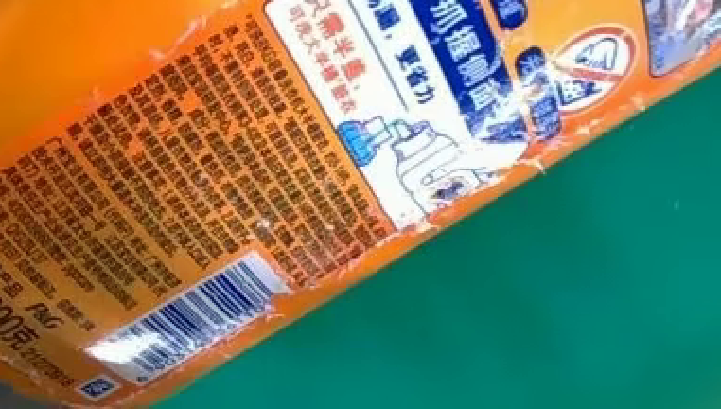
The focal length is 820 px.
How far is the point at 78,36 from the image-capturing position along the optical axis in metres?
0.112

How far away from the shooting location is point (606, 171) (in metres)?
0.210

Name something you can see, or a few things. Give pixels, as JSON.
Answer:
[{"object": "barcode", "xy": [192, 319]}]

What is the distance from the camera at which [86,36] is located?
0.367ft

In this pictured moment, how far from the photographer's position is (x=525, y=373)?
0.767 feet
